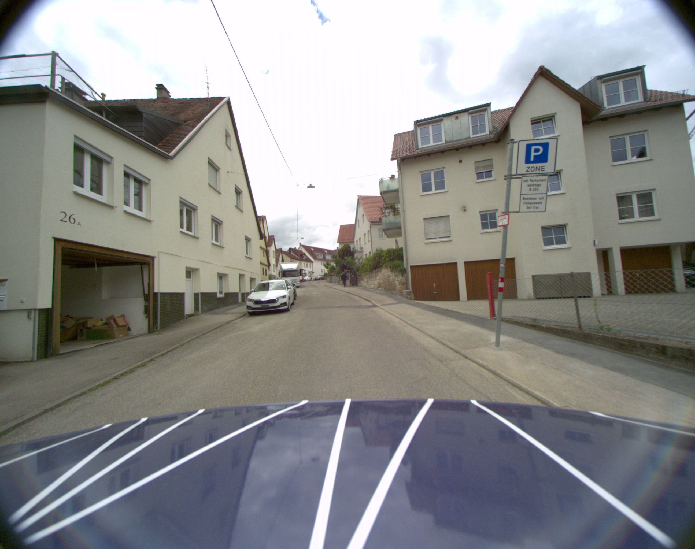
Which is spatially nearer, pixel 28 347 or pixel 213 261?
pixel 28 347

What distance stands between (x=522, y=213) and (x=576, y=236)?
9967 millimetres

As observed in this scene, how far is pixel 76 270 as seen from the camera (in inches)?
315

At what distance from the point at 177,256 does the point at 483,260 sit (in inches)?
559

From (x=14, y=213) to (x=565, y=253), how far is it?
58.9 ft

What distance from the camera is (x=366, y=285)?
76.1 feet

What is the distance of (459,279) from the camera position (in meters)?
13.2

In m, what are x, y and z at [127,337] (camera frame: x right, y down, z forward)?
(-7.29, 2.00, 8.03)

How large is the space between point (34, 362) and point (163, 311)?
3592 millimetres

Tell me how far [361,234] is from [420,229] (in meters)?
21.9

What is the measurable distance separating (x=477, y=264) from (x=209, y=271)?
13692mm

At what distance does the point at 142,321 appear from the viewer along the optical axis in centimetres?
809

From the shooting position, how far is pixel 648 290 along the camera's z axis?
38.8 feet

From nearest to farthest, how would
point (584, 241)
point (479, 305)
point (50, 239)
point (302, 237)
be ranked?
1. point (50, 239)
2. point (479, 305)
3. point (584, 241)
4. point (302, 237)

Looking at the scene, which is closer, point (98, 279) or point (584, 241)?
point (98, 279)

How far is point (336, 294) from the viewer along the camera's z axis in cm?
2040

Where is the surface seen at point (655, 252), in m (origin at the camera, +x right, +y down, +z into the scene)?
(14.85, -1.21, 11.82)

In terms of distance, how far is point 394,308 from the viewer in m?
10.6

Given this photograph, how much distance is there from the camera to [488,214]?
510 inches

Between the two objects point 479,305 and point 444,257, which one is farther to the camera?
point 444,257

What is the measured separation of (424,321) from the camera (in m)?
7.66

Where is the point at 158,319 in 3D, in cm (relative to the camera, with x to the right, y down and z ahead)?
(-653, 144, 835)

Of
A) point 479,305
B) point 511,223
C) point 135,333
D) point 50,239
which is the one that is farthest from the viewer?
point 511,223
